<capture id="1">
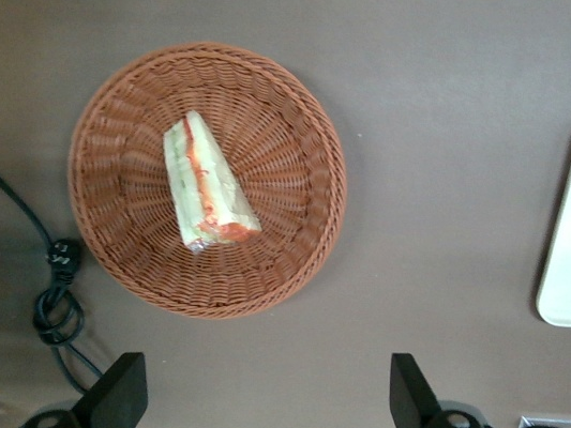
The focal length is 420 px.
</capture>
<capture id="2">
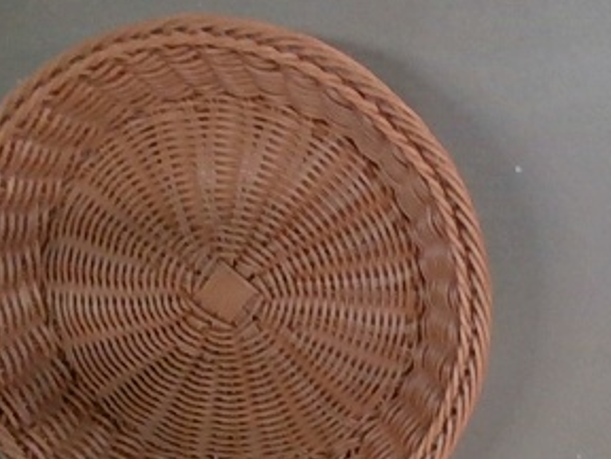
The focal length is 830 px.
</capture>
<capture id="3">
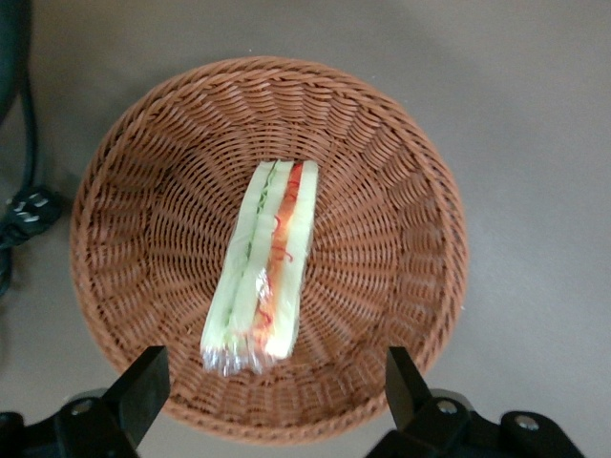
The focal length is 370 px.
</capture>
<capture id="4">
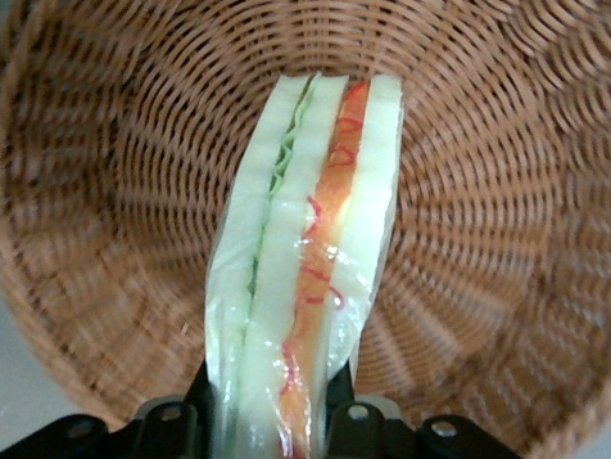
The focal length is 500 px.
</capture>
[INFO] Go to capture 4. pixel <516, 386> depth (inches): 9.1
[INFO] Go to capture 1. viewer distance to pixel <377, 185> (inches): 19.3
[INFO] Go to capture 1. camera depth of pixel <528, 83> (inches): 18.1
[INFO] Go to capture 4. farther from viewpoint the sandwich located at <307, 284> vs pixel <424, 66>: pixel <424, 66>
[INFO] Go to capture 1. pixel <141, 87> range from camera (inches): 17.2
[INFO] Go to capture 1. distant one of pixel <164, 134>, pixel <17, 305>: pixel <17, 305>
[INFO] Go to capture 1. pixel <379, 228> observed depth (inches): 19.8
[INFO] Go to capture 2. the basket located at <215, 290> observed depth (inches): 18.7
